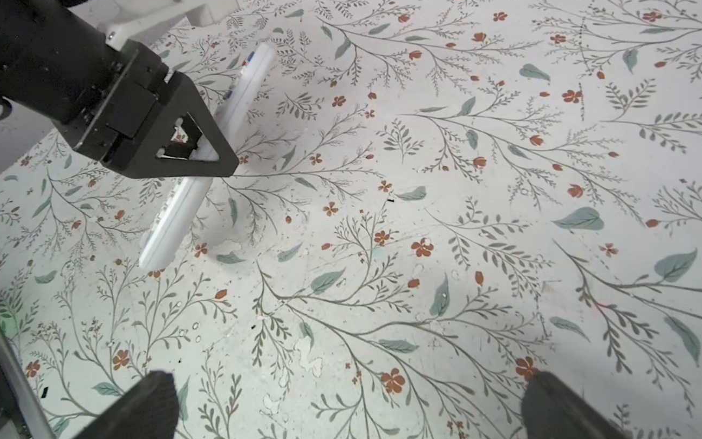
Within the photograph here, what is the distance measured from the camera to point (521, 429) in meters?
0.230

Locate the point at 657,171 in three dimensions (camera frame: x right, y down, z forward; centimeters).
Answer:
(24.1, -3.6, 28.2)

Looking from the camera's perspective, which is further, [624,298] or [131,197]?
[131,197]

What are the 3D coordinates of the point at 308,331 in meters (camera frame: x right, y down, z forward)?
(-0.033, 0.081, 0.292)

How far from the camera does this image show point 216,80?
48.9 centimetres

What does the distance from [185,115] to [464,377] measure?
24.0cm

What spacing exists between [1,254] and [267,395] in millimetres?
385

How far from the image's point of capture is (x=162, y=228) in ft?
0.870

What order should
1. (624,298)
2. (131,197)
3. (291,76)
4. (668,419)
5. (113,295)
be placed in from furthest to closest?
1. (291,76)
2. (131,197)
3. (113,295)
4. (624,298)
5. (668,419)

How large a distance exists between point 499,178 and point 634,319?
131mm

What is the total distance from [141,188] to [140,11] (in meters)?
0.252

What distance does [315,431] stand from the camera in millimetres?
259

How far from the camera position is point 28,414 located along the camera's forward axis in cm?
31.9

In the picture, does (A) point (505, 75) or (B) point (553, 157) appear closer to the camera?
(B) point (553, 157)

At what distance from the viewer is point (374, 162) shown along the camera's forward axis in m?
0.354

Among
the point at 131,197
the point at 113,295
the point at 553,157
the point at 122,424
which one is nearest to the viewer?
the point at 122,424

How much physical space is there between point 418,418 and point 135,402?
0.673 ft

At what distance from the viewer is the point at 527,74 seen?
0.360 m

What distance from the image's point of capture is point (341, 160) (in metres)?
0.366

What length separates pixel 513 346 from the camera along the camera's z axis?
0.829 feet

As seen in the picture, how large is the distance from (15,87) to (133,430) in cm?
18.6

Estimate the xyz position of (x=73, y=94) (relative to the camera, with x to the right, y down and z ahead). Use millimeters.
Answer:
(-151, -64, 192)
